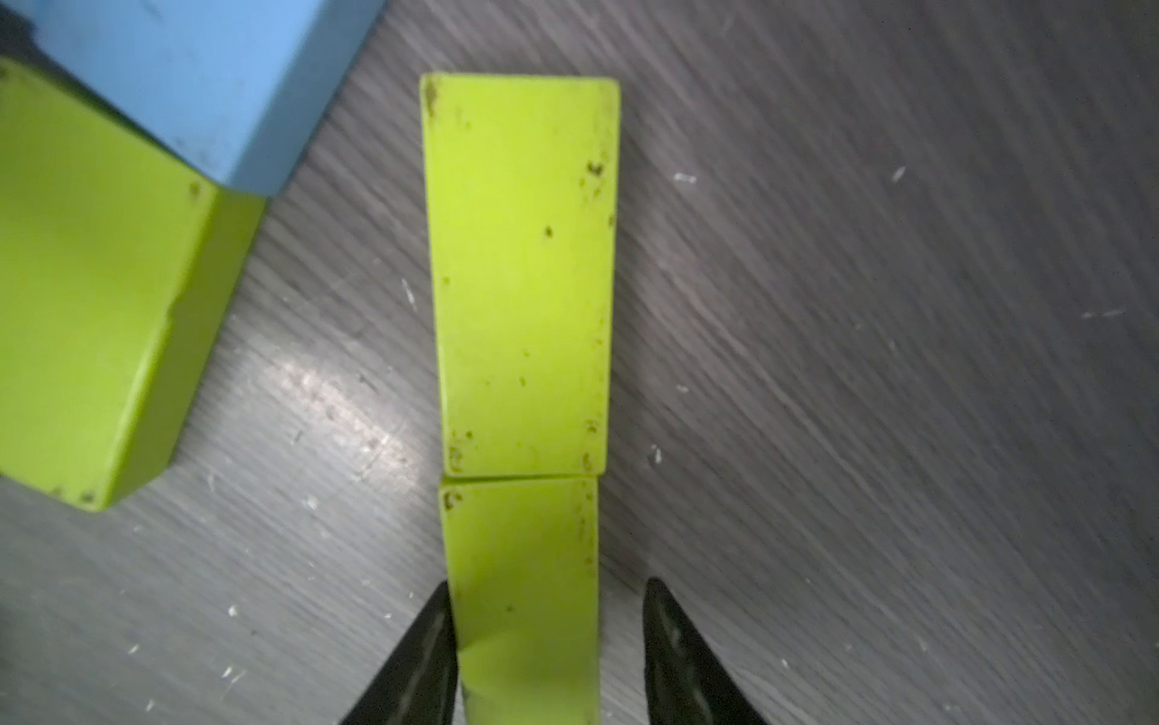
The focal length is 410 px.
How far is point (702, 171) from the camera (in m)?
0.08
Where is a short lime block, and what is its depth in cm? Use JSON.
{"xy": [524, 552], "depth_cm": 7.6}
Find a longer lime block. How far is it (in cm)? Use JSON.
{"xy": [520, 269], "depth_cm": 6.5}
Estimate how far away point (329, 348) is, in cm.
8.1
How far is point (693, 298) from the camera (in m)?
0.08
